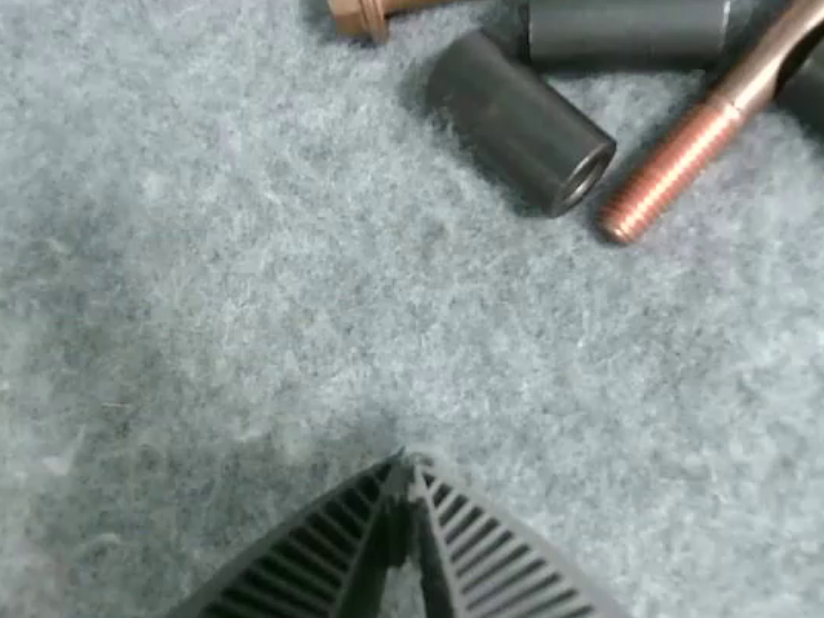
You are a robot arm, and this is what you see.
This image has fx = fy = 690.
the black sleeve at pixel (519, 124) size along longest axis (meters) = 0.037
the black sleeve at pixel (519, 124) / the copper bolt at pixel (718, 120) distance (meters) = 0.034
